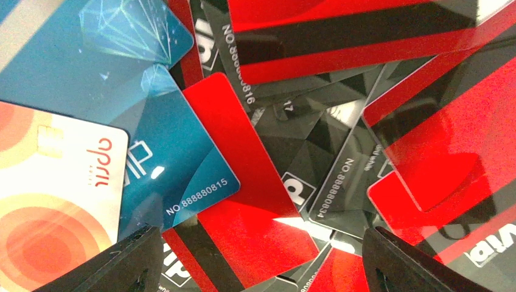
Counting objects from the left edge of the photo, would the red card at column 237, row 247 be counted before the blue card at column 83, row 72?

No

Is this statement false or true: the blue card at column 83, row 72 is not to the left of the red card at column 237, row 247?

False

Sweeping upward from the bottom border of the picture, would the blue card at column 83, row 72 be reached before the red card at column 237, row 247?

No

